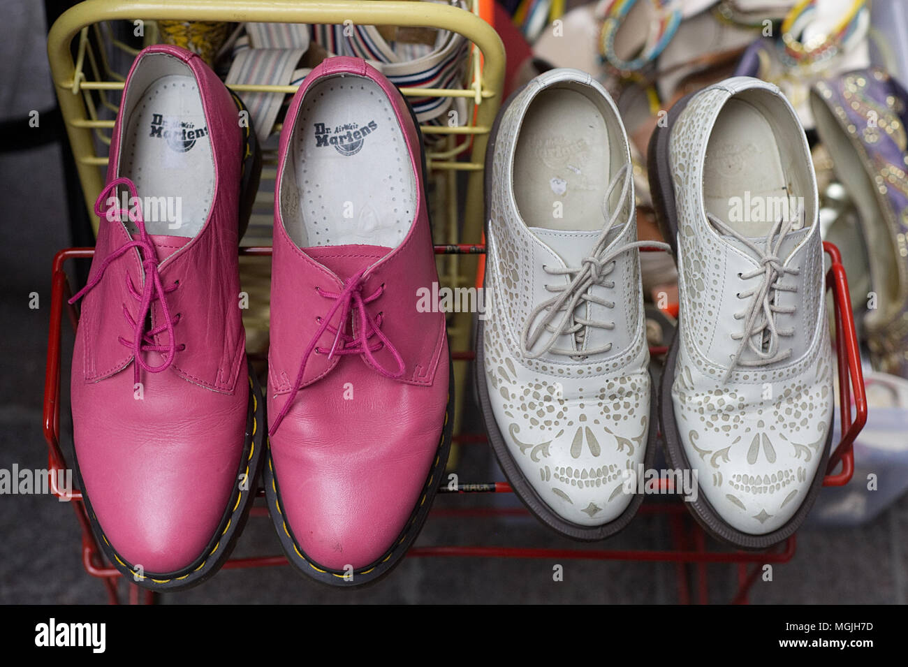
1. Work out how long the pink leather shoe @ (171, 331) is. (in inches)
10.9 in
2. The white perforated shoe @ (564, 309): how wide, in inches?
3.4 in
3. wondering how long the white perforated shoe @ (564, 309) is
(in inches)
9.8 in
4. Can I get the width of the white shoe insole @ (348, 168), in inches?
3.6 in
